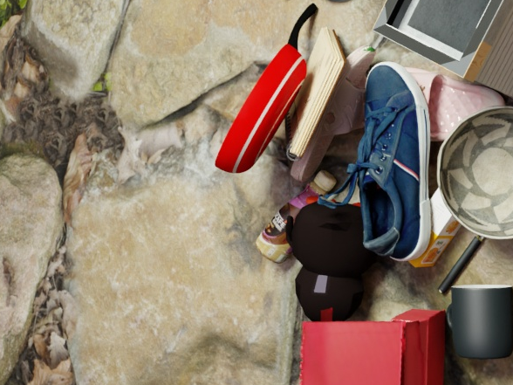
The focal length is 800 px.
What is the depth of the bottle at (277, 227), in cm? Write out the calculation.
Edge pixels: (328, 171), (264, 257)
True span across the view ≈ 17.2 cm
Span in pixels = √((328 - 264)² + (257 - 171)²) = 107 px
Distance from the camera = focal length · true span / span in pixels = 800 · 17.2 / 107 = 128.6 cm
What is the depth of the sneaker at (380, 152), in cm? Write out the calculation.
Edge pixels: (423, 94), (364, 246)
True span across the view ≈ 23.1 cm
Span in pixels = √((423 - 364)² + (246 - 94)²) = 163 px
Distance from the camera = focal length · true span / span in pixels = 800 · 23.1 / 163 = 113.4 cm
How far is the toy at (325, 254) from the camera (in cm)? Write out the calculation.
Edge pixels: (320, 203), (320, 321)
True span across the view ≈ 17.6 cm
Span in pixels = 321 - 203 = 118 px
Distance from the camera = focal length · true span / span in pixels = 800 · 17.6 / 118 = 119.3 cm
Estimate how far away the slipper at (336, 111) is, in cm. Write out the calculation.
Edge pixels: (373, 46), (302, 183)
True span across the view ≈ 23.8 cm
Span in pixels = √((373 - 302)² + (183 - 46)²) = 154 px
Distance from the camera = focal length · true span / span in pixels = 800 · 23.8 / 154 = 123.6 cm
